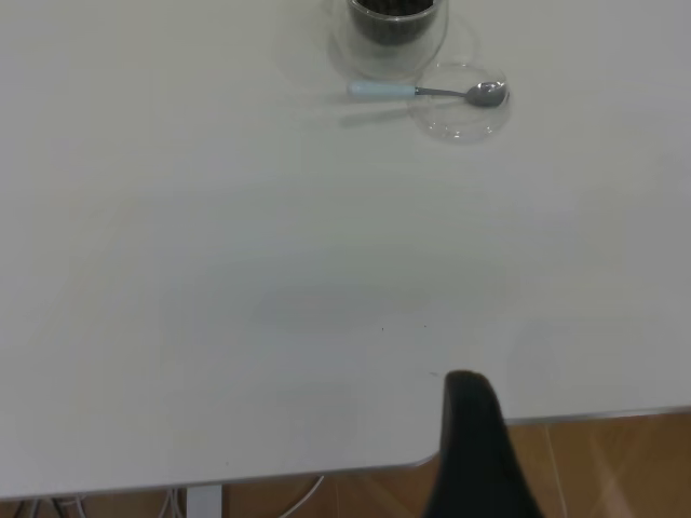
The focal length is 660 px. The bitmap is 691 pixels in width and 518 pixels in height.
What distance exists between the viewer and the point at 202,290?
0.504m

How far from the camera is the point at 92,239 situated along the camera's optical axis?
519mm

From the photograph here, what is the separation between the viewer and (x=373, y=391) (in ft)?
1.560

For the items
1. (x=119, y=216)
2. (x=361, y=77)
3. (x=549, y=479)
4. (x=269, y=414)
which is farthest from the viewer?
(x=549, y=479)

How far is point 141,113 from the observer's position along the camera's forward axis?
1.870 feet

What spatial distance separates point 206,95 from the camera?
1.905 ft

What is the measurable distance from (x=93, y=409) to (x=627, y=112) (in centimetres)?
49.7

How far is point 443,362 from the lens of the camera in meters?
0.486

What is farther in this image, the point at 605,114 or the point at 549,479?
the point at 549,479

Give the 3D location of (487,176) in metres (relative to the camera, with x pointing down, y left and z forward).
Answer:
(-0.075, -0.112, 0.554)

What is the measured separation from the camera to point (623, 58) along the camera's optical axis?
610 mm

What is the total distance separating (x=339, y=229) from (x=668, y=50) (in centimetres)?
35.8

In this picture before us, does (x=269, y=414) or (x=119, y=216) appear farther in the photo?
(x=119, y=216)

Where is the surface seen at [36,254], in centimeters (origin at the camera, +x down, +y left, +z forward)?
(-0.9, 24.3, 51.2)

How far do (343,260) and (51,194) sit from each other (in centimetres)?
24.1

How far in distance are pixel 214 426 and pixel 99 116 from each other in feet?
0.947

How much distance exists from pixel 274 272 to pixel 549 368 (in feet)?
0.713

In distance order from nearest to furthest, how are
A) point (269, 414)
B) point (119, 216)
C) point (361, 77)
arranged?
point (269, 414), point (119, 216), point (361, 77)

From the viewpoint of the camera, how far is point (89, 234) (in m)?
0.521

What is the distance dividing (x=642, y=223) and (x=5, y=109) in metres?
0.539

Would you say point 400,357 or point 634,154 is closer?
point 400,357

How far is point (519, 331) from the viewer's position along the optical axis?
1.632 feet

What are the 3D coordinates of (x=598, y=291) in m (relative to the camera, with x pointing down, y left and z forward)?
(0.020, -0.189, 0.513)
